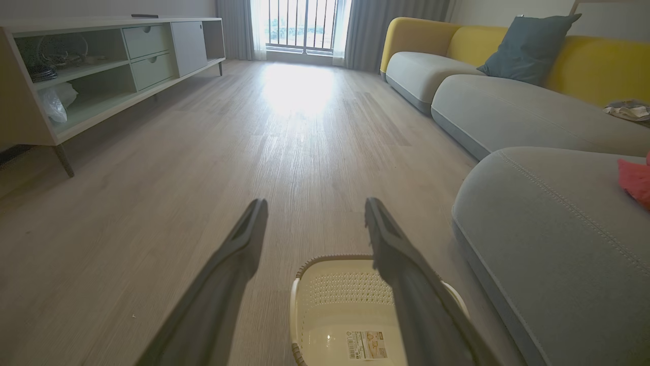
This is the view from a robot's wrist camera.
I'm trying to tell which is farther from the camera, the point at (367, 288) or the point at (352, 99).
point at (352, 99)
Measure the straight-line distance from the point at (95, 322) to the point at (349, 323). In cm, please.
54.2
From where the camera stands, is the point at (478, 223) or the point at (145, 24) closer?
point at (478, 223)
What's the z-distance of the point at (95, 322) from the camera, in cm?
50.0
